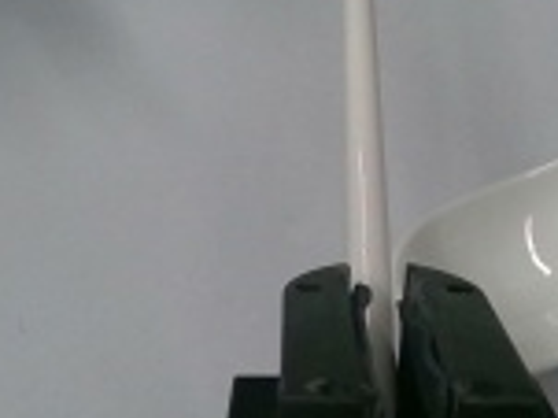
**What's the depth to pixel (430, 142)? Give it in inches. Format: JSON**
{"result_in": 7.8}

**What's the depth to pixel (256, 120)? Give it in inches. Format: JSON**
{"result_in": 8.4}

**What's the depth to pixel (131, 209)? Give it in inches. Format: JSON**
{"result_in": 8.1}

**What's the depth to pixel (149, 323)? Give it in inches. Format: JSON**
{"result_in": 7.3}

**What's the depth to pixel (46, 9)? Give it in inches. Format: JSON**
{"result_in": 9.9}

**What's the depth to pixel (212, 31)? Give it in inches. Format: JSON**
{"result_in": 9.2}

